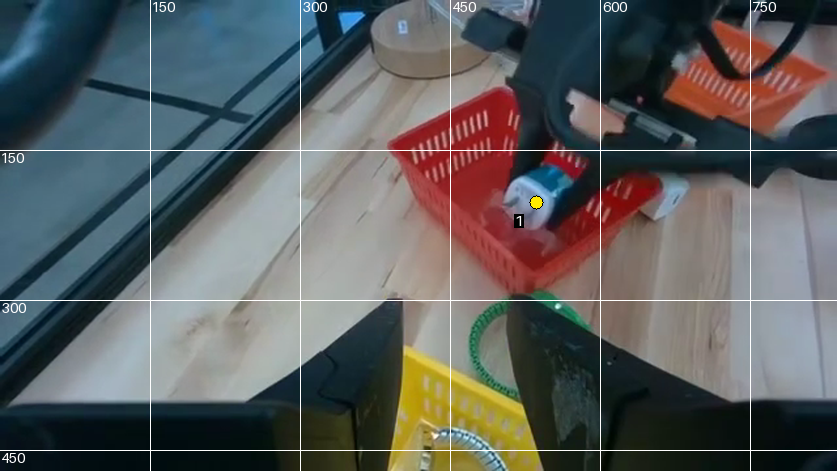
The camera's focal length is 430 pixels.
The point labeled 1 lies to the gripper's right.
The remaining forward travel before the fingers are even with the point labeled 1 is 5.9 inches.
